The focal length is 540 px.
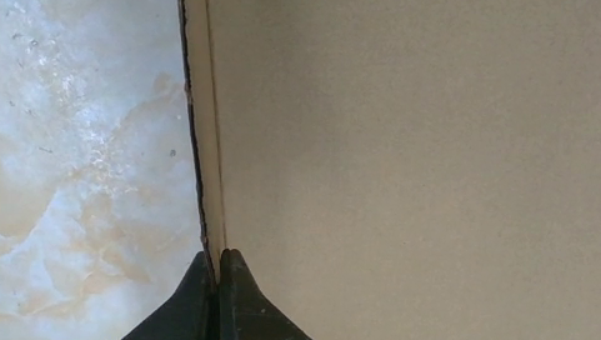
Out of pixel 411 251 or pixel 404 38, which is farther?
pixel 411 251

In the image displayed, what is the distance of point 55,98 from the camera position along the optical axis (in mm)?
171

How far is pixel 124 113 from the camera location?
0.580 feet

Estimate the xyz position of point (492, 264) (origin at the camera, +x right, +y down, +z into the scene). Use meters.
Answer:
(0.071, 0.036, 0.213)

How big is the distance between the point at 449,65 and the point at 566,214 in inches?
3.02

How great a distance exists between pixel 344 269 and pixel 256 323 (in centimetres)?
11.4

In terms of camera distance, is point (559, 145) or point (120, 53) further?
point (559, 145)

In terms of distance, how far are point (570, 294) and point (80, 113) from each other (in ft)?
0.648

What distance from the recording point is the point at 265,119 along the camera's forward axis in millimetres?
167

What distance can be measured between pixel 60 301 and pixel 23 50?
0.109 meters

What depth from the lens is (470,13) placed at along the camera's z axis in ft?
0.534

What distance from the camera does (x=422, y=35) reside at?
16.4 centimetres

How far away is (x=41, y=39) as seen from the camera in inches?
6.36

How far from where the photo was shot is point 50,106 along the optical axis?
17.3 centimetres

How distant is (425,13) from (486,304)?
12.2cm

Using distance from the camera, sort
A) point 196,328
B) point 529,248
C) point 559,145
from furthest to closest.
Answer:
point 529,248 → point 559,145 → point 196,328

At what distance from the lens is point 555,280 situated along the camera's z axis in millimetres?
221

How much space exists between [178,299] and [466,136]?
0.117 m

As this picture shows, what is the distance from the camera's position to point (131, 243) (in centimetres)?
20.3

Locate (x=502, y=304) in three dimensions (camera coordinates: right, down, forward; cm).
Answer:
(7.9, 5.3, 22.4)

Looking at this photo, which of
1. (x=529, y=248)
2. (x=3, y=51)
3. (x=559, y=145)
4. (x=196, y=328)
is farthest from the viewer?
(x=529, y=248)

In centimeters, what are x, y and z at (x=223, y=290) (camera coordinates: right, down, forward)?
(-1.7, 2.5, 11.2)

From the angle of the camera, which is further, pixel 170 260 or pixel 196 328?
pixel 170 260
